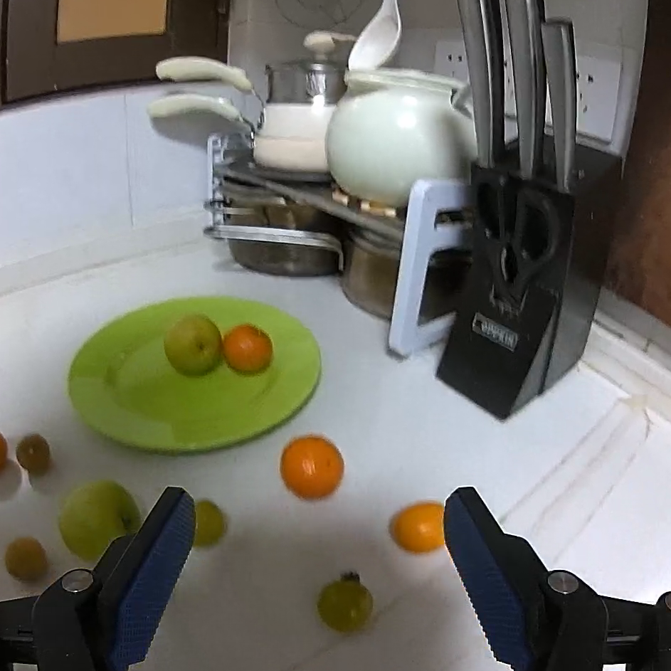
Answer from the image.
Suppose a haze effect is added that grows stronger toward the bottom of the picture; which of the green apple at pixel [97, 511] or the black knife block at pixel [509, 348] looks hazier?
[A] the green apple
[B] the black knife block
A
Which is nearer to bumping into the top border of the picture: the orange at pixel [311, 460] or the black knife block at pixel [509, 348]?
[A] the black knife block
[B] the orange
A
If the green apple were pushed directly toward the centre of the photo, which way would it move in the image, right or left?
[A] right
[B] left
A
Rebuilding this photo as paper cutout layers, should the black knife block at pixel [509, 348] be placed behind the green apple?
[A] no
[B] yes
B
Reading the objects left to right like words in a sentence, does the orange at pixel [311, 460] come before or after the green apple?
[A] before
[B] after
B
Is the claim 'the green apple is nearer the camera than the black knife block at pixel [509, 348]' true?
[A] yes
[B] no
A
